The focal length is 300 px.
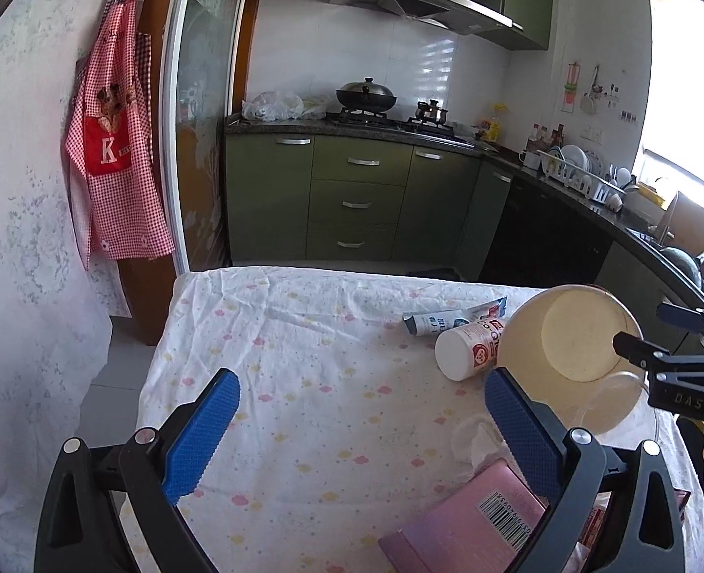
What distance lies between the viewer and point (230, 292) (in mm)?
286

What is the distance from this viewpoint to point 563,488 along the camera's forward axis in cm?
4.5

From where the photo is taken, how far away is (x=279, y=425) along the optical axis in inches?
7.92

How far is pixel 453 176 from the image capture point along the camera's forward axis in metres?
1.418

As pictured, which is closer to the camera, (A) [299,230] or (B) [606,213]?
(B) [606,213]

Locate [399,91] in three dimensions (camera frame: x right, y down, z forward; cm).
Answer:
(29.1, -121.2, 157.2)

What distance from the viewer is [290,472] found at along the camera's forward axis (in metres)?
0.172

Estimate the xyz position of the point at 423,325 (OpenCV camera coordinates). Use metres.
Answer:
(0.068, 0.037, 0.278)

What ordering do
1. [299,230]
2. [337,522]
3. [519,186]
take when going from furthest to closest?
[299,230], [519,186], [337,522]

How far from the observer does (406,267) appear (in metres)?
1.725

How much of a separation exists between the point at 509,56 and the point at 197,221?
2.250m

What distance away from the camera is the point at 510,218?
1.217 metres

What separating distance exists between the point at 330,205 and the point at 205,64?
87.7 cm

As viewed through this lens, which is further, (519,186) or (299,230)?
(299,230)

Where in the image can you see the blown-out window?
(692, 90)

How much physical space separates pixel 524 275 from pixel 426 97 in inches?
50.46

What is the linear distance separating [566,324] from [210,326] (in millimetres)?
299

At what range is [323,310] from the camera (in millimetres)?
293
